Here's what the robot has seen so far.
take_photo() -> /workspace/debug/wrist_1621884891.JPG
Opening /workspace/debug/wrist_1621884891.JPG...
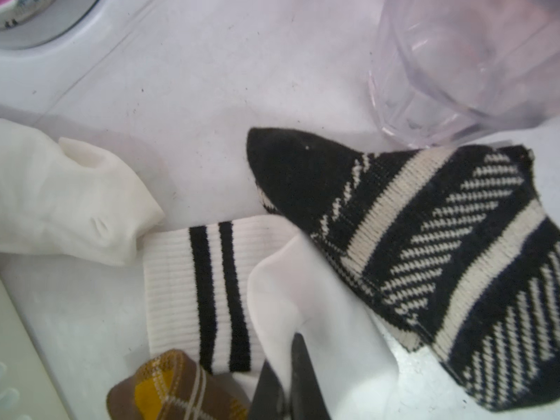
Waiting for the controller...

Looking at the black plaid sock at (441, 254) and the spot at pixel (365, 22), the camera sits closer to the black plaid sock at (441, 254).
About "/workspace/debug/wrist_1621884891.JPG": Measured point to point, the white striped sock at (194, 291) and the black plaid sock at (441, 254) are 11.5 centimeters apart.
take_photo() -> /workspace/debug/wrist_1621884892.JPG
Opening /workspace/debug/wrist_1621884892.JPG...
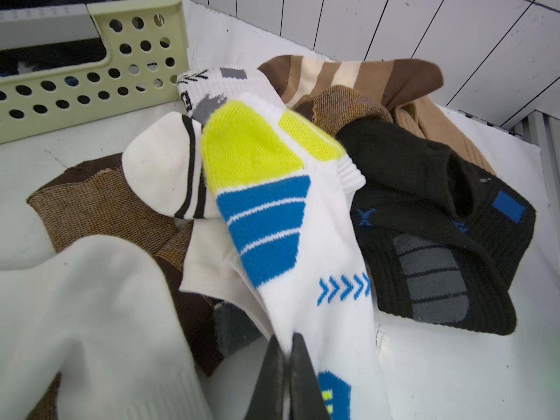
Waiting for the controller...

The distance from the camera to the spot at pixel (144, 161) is 15.3 centimeters.
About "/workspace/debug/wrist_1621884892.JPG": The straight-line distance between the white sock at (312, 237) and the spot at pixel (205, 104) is 12.8 centimeters.
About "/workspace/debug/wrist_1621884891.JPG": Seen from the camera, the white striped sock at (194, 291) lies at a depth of 12.5 centimeters.
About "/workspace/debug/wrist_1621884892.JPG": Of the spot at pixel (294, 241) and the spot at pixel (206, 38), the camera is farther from the spot at pixel (206, 38).
